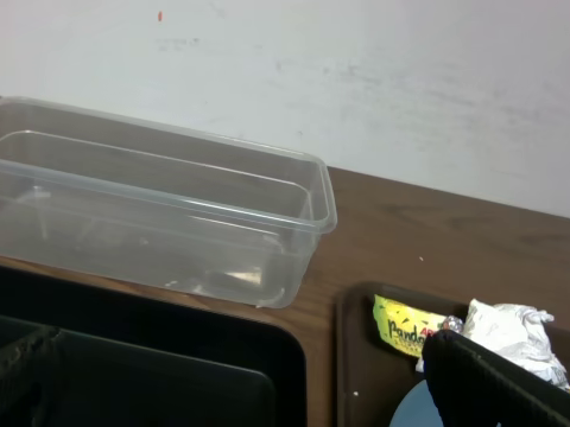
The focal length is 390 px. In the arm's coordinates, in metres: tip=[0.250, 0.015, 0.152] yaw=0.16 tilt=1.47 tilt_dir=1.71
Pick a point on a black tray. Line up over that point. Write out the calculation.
Black tray: pixel (176, 365)
Going straight down, the gripper lands: below the picture
Offset right in the picture ≈ -0.018 m
Offset up in the picture ≈ 0.108 m
Picture right, in the arm's axes = (cos(yaw), sin(yaw)) = (cos(0.16), sin(0.16)) = (0.987, 0.159)
Picture up, in the arm's axes = (-sin(yaw), cos(yaw)) = (-0.159, 0.987)
Move = offset right * picture right + offset up * picture up = -0.018 * (0.987, 0.159) + 0.108 * (-0.159, 0.987) = (-0.035, 0.104) m
Target = tip + move = (0.250, 0.015) + (-0.035, 0.104) = (0.215, 0.119) m
Length of the move = sqrt((-0.035)^2 + 0.104^2) = 0.110 m
Lined up before moving (within 0.02 m)? 0.110 >= 0.02, so no
